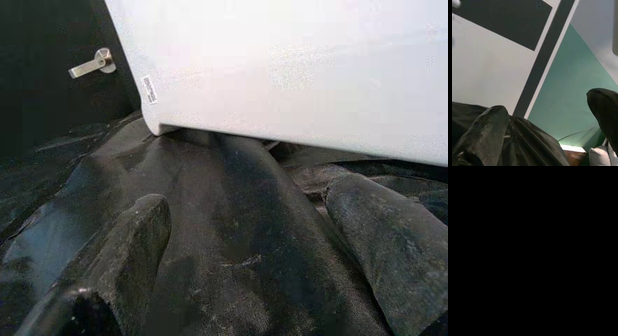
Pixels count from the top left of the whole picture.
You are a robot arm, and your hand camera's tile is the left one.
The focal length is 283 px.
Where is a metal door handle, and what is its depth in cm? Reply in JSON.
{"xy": [91, 64], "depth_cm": 71.0}
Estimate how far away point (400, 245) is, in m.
0.07
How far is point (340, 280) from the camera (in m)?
0.10
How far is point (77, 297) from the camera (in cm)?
5.6
